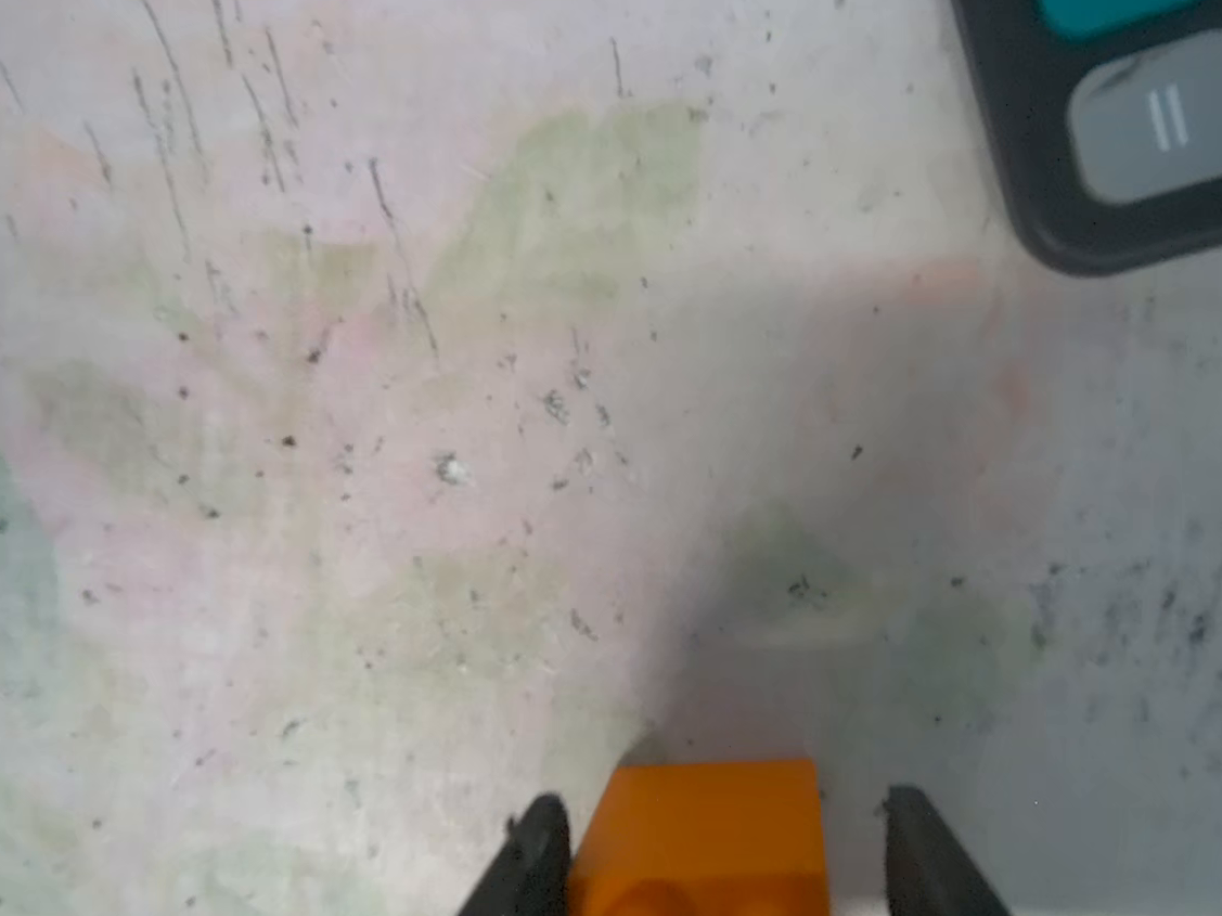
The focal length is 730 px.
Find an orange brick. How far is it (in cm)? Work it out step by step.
Pixel: (695, 873)
Edge pixels: (568, 895), (827, 886)
Size in pixels = √((827 - 568)² + (895 - 886)²) = 259 px
True size ≈ 3.0 cm
Depth = focal length × true size / size in pixels = 730 × 3.0 / 259 = 8.5 cm
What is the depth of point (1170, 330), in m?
0.11
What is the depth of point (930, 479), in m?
0.11
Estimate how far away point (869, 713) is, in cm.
11.4
